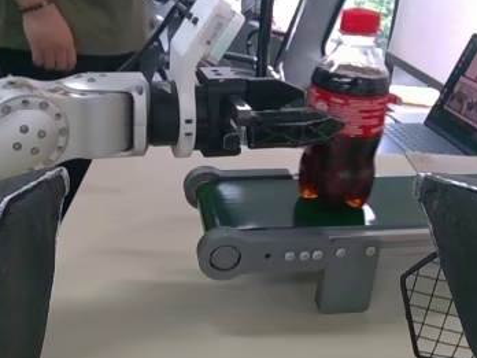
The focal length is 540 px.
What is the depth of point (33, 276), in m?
0.083
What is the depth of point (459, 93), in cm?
106.7
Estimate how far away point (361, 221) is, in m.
0.414
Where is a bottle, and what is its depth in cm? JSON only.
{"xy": [350, 88], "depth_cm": 38.9}
